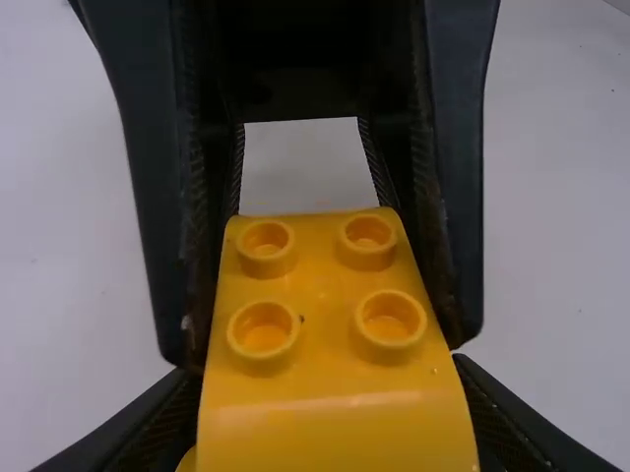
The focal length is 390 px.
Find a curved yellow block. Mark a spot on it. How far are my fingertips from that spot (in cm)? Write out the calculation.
Where the fingertips would meet: at (325, 379), depth: about 9.5 cm
Curved yellow block: at (315, 296), depth: about 5.8 cm
Forward = object depth - fingertip depth = 5.8 - 9.5 = -3.7 cm
Right of the fingertips: about -0.2 cm
Down from the fingertips: about -2.6 cm
Straight-line distance = sqrt(forward^2 + right^2 + down^2) = sqrt((-3.7)^2 + (-0.2)^2 + (-2.6)^2) = 4.5 cm
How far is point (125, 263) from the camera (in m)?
0.14
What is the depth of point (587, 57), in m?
0.26
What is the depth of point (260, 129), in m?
0.20
